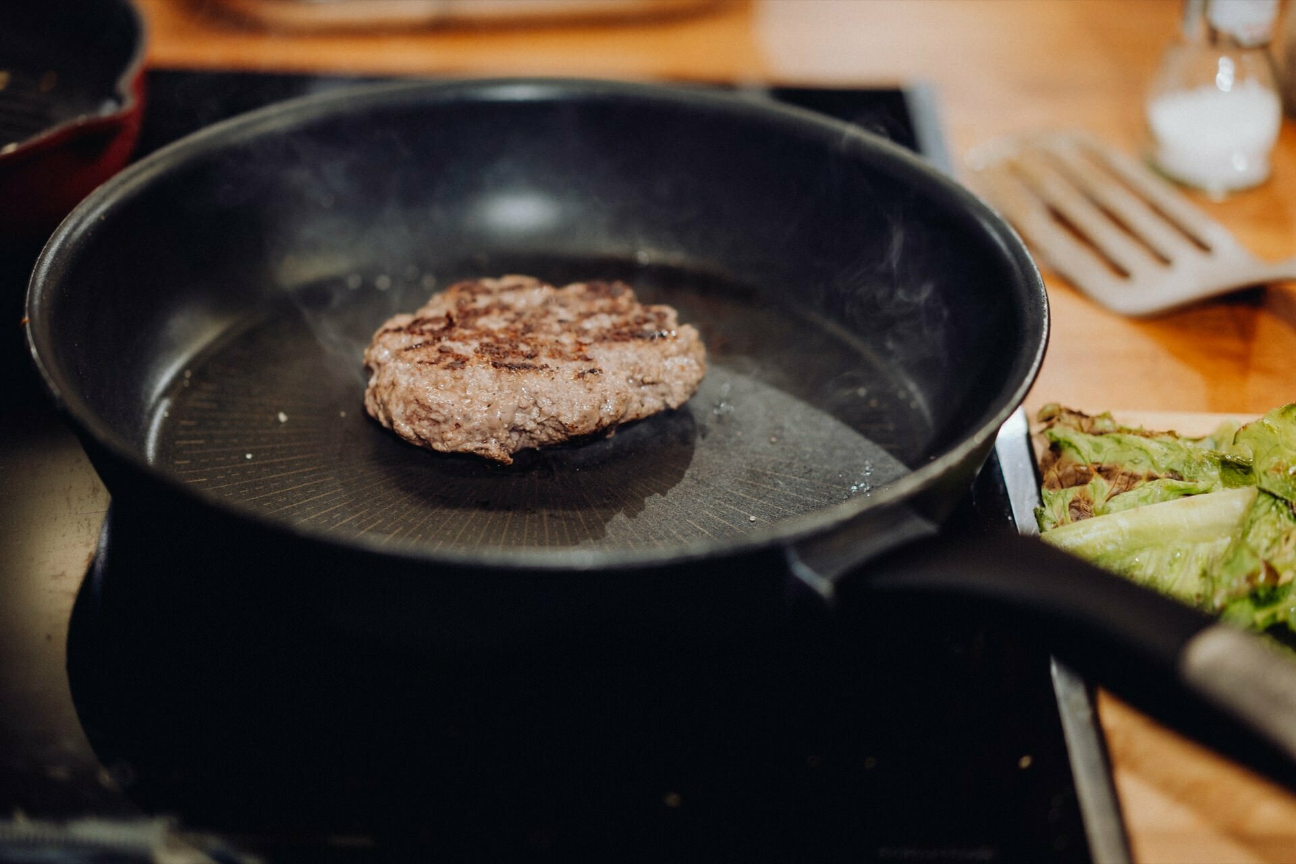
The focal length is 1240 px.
[request] The hamburger patty near (528,364) is how far from the camera?
[A] 364 millimeters
[B] 123 millimeters
[C] 212 millimeters
[D] 72 millimeters
[reply] A
[request] How far back from the lens is the spot at pixel (175,453)?
[A] 164 millimeters
[B] 112 millimeters
[C] 352 millimeters
[D] 241 millimeters
[reply] C
[request] How much distance lies between the hamburger patty near (528,364) and the spot at pixel (175,453), point to point?
[A] 61 millimeters
[B] 103 millimeters
[reply] B
[request] am i right that the spot at pixel (808,188) is further from camera than the spot at pixel (351,712)
[A] No
[B] Yes
[reply] B
[request] Camera-to-spot at pixel (779,238) range?
[A] 435 millimeters
[B] 1120 millimeters
[C] 698 millimeters
[reply] A
